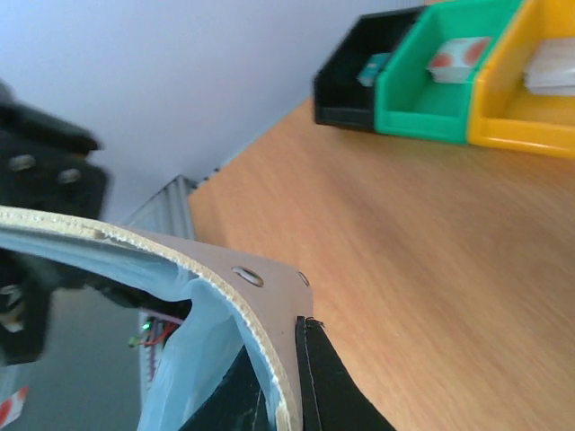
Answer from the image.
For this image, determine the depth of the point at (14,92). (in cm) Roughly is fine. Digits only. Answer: 57
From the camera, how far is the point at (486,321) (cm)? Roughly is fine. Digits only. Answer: 30
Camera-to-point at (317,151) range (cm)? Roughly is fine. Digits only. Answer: 56
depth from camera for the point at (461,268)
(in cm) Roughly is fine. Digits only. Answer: 34
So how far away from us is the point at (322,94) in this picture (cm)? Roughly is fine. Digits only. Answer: 54
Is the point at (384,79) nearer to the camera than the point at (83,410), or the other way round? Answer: point at (384,79)
